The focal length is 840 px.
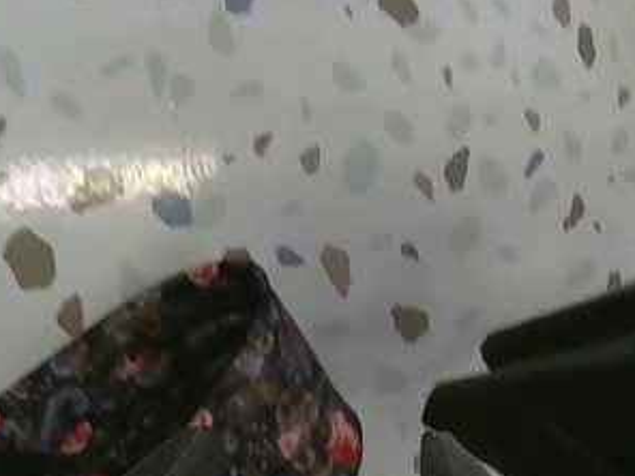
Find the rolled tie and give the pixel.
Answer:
(232, 423)

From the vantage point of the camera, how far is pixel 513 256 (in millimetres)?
367

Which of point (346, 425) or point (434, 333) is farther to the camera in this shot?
point (434, 333)

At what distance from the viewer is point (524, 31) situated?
0.380m

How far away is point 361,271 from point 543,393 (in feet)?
0.377

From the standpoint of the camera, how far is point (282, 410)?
0.234 m

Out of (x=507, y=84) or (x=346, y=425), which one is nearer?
(x=346, y=425)

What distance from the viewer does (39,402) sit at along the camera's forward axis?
0.252 metres

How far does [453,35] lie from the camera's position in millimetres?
357

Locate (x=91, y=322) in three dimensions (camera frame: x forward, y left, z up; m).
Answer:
(0.268, 0.072, -0.027)

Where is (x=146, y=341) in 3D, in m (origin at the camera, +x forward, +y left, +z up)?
(0.266, 0.054, -0.033)

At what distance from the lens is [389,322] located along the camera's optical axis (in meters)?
0.329

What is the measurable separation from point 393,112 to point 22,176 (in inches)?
5.73

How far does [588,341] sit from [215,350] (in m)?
0.119

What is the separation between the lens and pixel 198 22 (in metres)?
0.296

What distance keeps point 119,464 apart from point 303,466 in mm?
58

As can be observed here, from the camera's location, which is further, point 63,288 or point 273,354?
point 63,288

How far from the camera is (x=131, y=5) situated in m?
0.283
